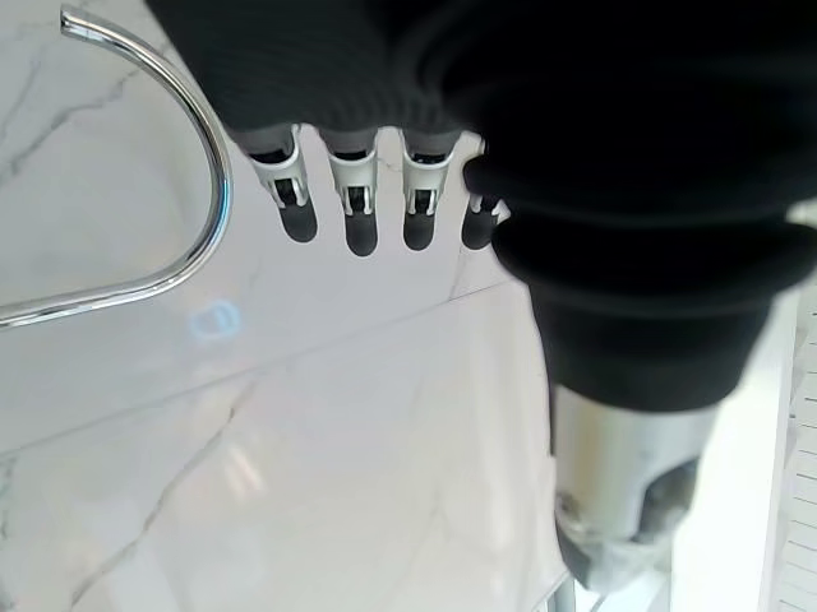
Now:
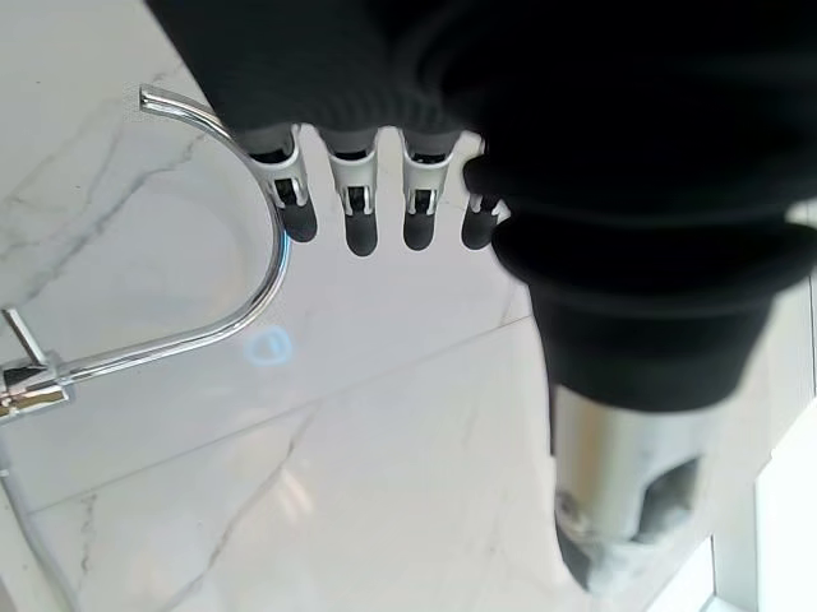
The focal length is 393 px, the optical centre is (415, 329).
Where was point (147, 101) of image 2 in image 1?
[69, 24]
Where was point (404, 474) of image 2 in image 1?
[351, 442]
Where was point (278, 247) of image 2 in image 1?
[217, 204]
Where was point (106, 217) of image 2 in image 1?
[22, 155]
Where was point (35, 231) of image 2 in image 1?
out of view
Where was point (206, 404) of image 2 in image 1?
[138, 367]
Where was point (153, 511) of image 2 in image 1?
[80, 477]
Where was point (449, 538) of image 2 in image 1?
[395, 503]
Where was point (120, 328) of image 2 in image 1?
[38, 280]
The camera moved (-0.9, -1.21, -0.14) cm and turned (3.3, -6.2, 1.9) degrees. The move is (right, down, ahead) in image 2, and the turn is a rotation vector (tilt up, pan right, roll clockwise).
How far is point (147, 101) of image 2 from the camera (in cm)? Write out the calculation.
Match in image 1: (69, 24)
Lens distortion: too large to triangulate
Estimated depth ≈ 33.3 cm
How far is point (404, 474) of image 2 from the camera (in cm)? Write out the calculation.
Match in image 1: (351, 442)
Lens distortion: small
Without the rotation = (351, 442) rotated by (-3.3, 6.2, -1.9) degrees = (397, 467)
Shift in x = 397 - 404 = -7 px, too small to triangulate
Estimated depth ≈ 61.8 cm
